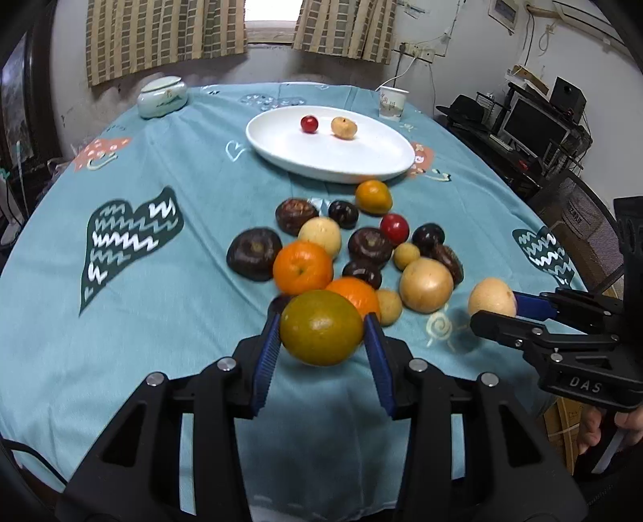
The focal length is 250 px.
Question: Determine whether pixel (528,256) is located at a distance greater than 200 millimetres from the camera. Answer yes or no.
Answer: yes

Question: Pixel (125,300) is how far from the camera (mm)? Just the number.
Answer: 158

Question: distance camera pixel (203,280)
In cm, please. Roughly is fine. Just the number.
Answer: 18

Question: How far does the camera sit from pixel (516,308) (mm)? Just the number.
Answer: 131

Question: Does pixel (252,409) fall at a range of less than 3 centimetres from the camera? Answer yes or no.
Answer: no

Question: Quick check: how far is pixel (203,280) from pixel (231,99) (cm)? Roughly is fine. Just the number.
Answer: 51

